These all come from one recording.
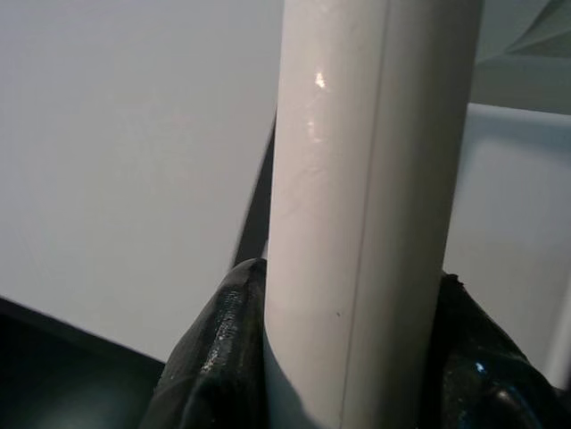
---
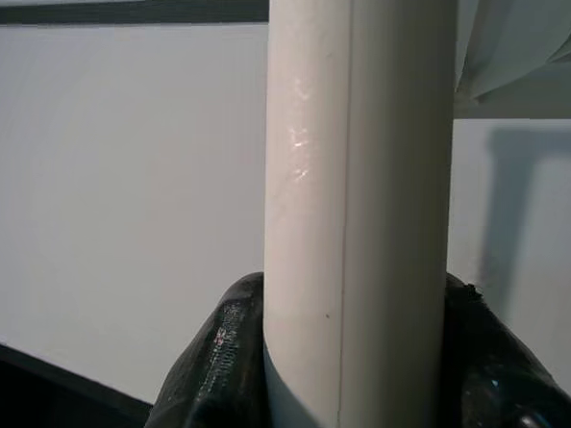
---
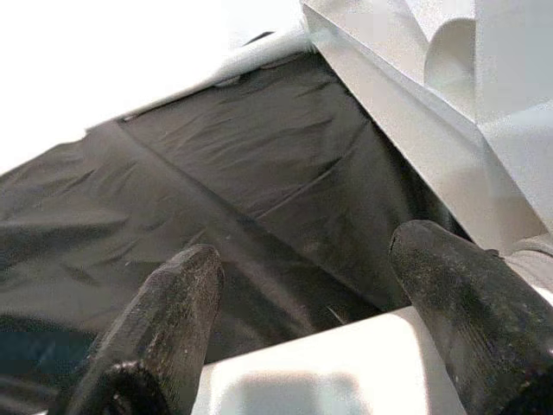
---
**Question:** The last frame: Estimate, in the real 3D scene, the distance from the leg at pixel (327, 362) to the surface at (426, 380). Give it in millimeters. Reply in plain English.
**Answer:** approx 24 mm

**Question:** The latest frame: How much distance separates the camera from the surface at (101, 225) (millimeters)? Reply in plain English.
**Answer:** It's roughly 291 mm from the lens.

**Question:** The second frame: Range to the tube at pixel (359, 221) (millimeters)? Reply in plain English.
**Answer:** Roughly 59 mm from the viewpoint.

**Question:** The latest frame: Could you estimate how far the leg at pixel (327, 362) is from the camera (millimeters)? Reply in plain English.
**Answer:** 94 mm from the camera.

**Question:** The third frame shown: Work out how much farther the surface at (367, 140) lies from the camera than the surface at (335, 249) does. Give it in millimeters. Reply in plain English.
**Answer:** 81 mm behind.

